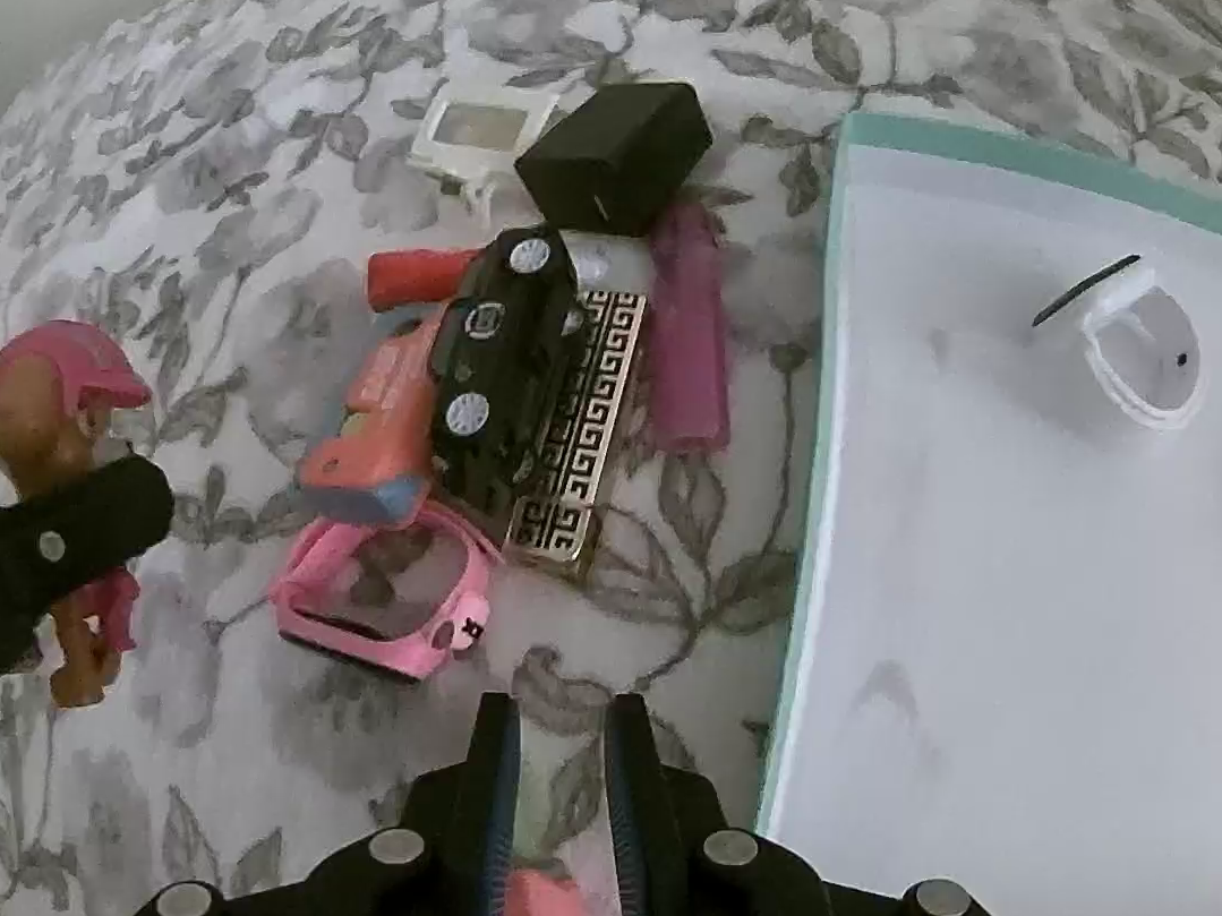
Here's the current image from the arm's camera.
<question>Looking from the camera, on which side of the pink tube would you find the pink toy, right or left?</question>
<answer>Left.</answer>
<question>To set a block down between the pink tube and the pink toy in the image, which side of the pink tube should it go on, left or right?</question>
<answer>Left.</answer>
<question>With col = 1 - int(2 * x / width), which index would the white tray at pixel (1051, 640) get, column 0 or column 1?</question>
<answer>Column 0.</answer>
